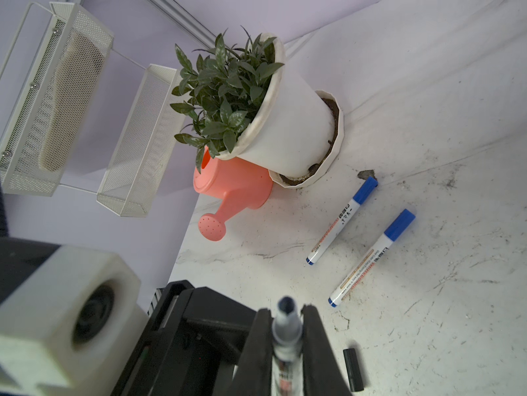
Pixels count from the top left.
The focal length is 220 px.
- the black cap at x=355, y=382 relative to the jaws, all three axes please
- 2.8 inches right, then 6.9 inches down, then 2.4 inches forward.
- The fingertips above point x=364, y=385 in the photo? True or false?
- True.
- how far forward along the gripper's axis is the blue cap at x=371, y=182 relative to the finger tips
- 7.4 inches.
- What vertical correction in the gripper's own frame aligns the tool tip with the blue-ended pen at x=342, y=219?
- 2.6 inches down.
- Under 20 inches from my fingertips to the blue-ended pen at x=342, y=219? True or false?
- True.
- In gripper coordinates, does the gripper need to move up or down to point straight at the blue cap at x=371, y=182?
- Down.
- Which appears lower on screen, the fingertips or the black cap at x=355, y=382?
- The black cap at x=355, y=382.
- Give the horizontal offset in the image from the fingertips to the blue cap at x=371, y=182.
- 4.1 inches right.
